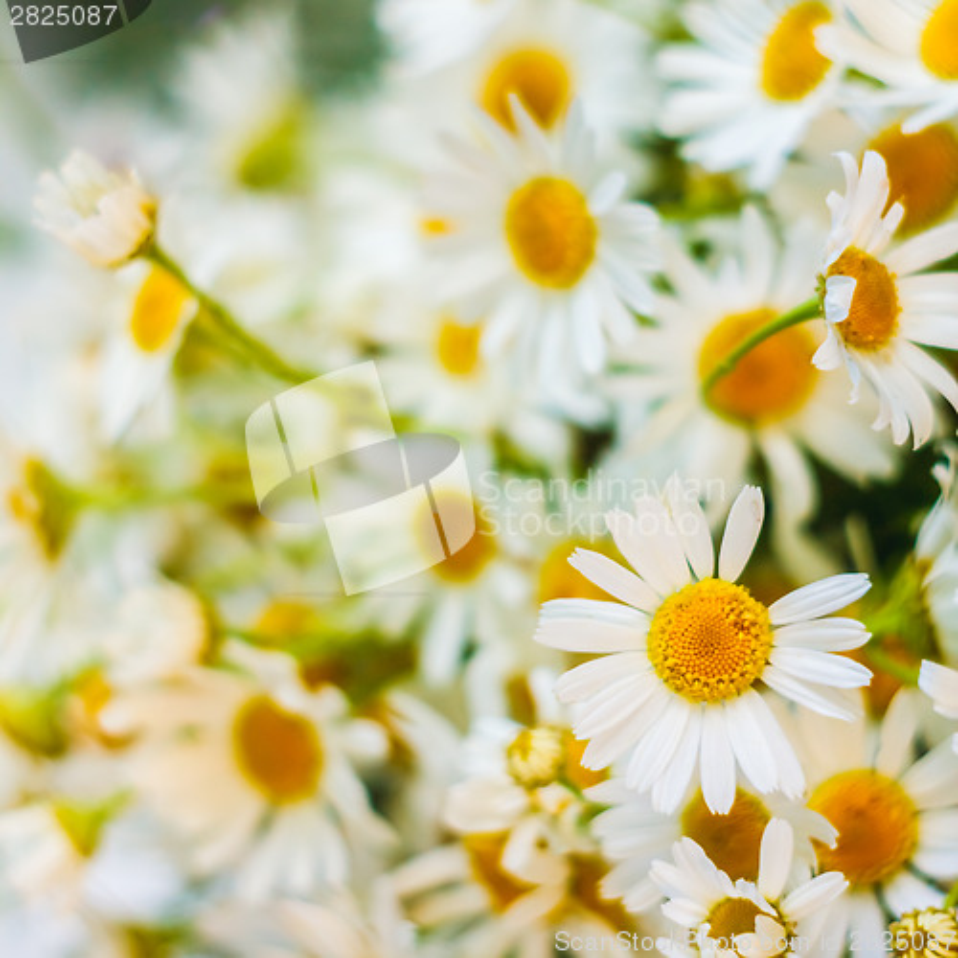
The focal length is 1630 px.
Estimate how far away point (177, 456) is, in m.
0.154
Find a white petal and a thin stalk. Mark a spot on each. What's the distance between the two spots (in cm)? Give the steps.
White petal: at (740, 533), depth ≈ 12.2 cm
Thin stalk: at (761, 338), depth ≈ 12.2 cm
Difference in the image plane ≈ 1.5 cm
Depth difference = 12.2 - 12.2 = 0.0 cm
Total distance = √(difference in the image plane² + depth difference²) = √(1.5² + 0.0²) = 1.5 cm
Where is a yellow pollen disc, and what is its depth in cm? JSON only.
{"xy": [709, 640], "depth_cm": 12.1}
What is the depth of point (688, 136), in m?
0.138
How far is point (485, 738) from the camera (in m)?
0.138
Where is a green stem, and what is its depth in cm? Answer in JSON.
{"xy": [158, 497], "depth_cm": 15.2}
